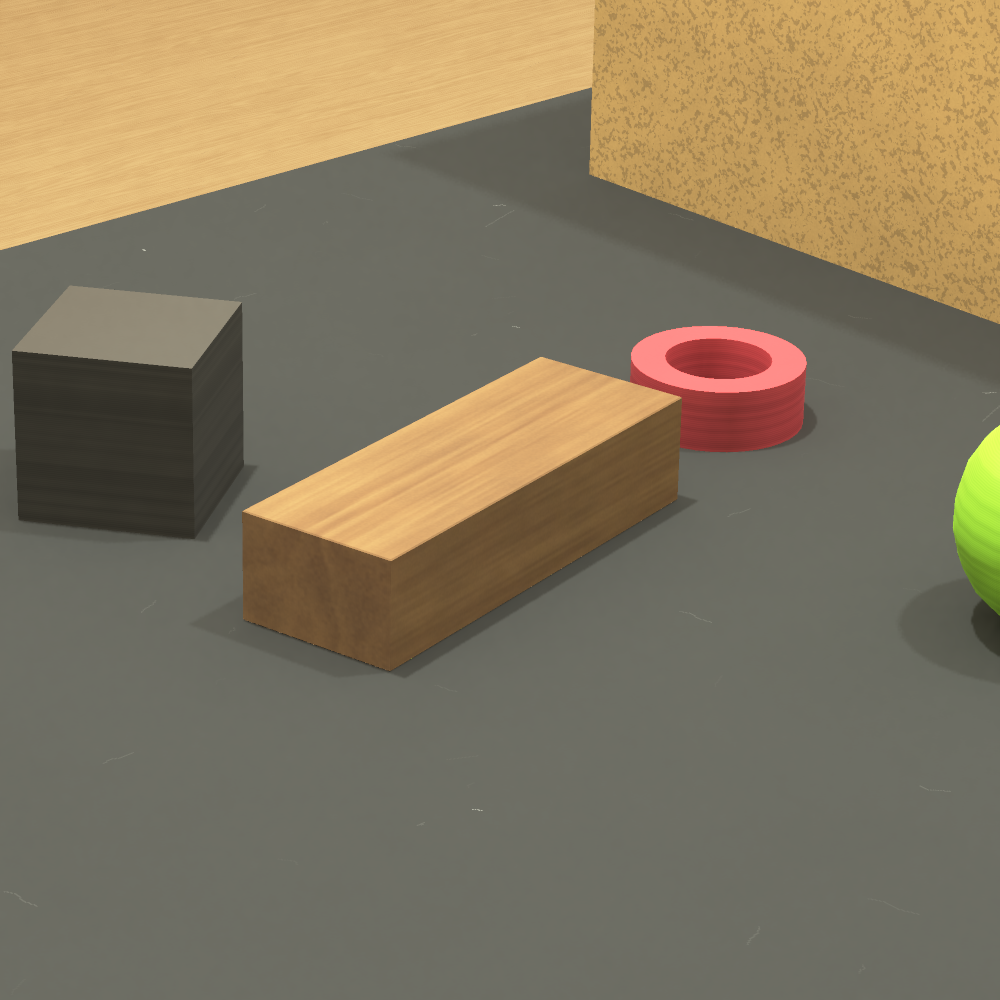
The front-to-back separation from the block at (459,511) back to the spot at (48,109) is 304 centimeters.
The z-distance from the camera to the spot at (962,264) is 114 centimeters.
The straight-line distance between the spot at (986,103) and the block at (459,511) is 29 centimeters.
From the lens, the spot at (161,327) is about 98 centimeters away.
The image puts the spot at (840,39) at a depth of 116 centimeters.
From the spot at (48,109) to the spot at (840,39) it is 288 centimeters.
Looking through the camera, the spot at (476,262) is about 118 centimeters away.
